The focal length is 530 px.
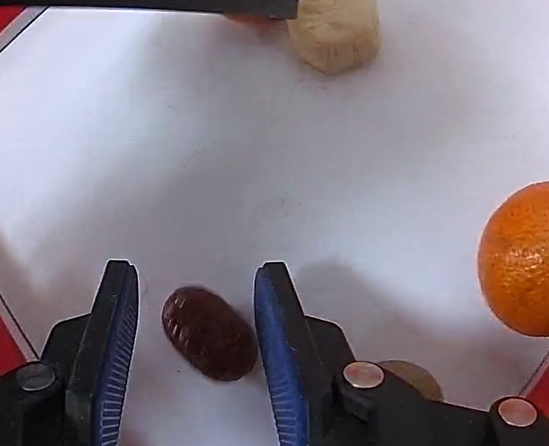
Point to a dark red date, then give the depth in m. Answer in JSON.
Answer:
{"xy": [207, 334], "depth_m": 0.127}

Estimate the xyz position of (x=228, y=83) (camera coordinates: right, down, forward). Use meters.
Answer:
(-0.015, -0.048, 0.175)

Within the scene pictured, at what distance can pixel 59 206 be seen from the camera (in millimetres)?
173

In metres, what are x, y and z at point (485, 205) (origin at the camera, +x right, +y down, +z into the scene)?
(0.059, -0.003, 0.138)

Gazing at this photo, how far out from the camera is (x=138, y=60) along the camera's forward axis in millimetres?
192

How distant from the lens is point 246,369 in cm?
13.4

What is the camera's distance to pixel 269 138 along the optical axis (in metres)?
0.163

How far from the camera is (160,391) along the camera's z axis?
140 millimetres

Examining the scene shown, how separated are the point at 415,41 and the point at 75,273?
0.136 m

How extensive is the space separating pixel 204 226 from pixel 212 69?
0.060 meters

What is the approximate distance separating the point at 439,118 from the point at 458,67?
0.020 meters

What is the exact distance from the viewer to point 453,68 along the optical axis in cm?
15.6

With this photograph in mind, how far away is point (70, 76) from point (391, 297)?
153mm

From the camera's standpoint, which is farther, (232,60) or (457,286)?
(232,60)

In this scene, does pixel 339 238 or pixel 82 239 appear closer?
pixel 339 238

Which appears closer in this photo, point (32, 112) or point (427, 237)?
point (427, 237)

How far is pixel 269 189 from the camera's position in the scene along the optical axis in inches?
6.14

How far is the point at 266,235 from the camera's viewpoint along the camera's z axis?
151mm
